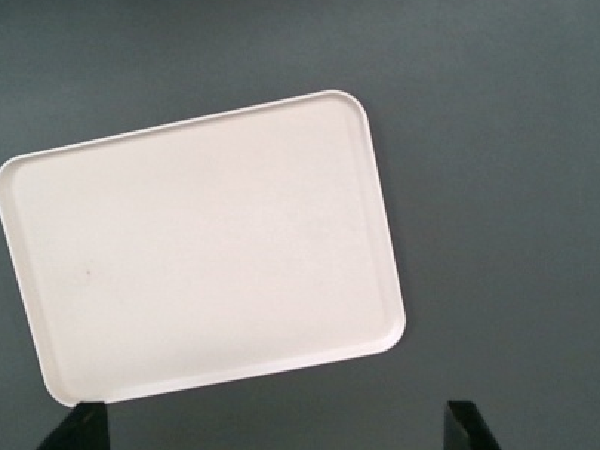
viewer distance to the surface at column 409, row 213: 57.3cm
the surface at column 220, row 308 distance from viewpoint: 58.9cm
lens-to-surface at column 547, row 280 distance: 57.9cm
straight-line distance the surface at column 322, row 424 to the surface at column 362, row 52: 38.4cm
